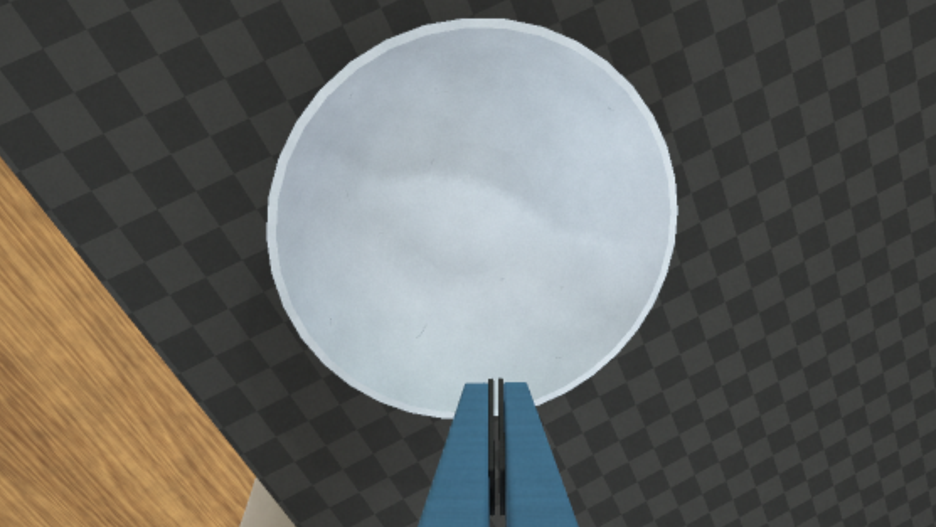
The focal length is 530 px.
| L/R of the bowl at pixel (472, 214) w.r.t. gripper | left |
| TCP lateral offset to the spot at pixel (829, 401) | right by 20.8 cm |
| the bowl at pixel (472, 214) along-axis distance ahead of gripper | 12.3 cm |
| the spot at pixel (664, 447) left/right of gripper | right |
| approach-axis distance from the fingertips to the spot at pixel (899, 234) | 16.2 cm |
| the spot at pixel (899, 234) sideways correction | right by 23.4 cm |
| gripper advance to level with the spot at pixel (829, 401) | 12.4 cm |
